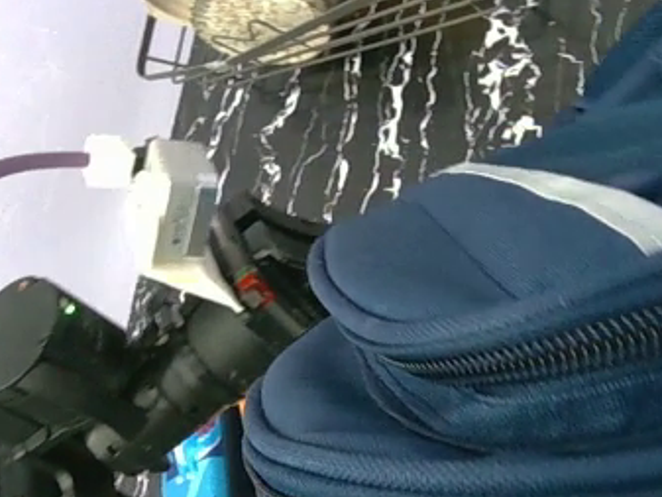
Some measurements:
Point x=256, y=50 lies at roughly 67 cm from the camera.
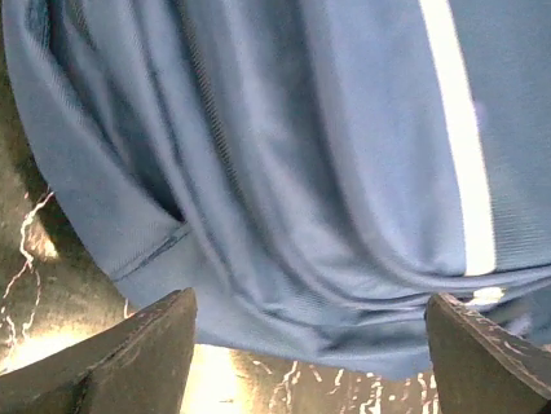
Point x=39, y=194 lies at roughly 24 cm from the camera.
